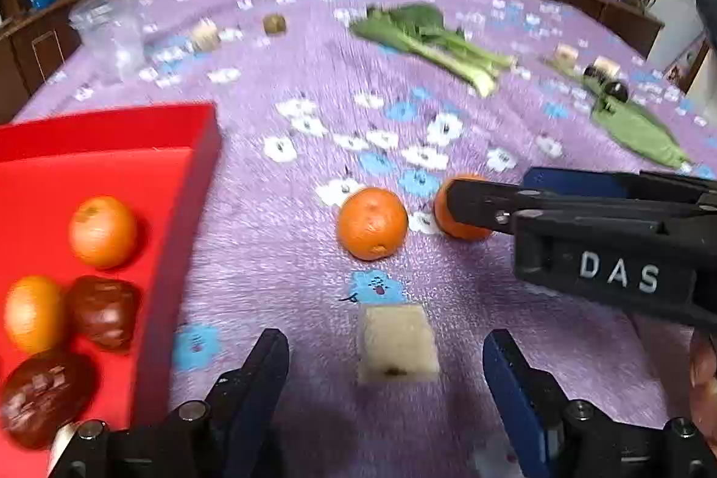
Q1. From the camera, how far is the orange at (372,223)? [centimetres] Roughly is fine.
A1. Roughly 16cm.

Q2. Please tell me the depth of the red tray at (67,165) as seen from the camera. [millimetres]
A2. It's about 184mm away.

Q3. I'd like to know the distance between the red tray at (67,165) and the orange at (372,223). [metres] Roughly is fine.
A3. About 0.22m, straight-line.

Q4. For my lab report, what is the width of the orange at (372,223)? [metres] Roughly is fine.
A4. Approximately 0.03m.

